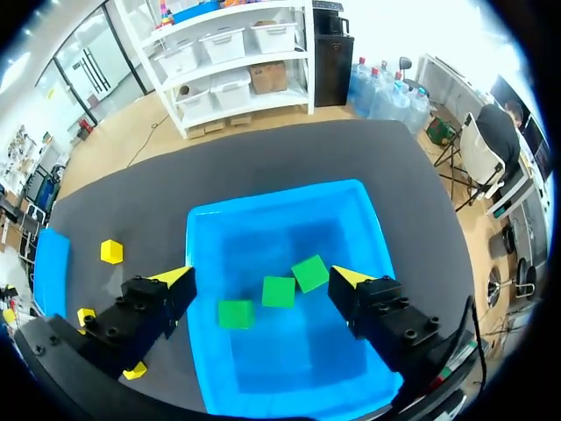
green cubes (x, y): 279,291
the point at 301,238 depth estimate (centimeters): 20.8
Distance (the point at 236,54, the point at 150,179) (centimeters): 111.7
